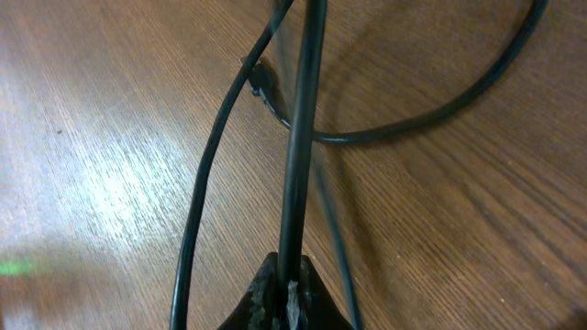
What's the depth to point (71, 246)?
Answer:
213 mm
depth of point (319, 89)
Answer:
180 mm
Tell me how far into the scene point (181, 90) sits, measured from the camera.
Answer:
219 mm
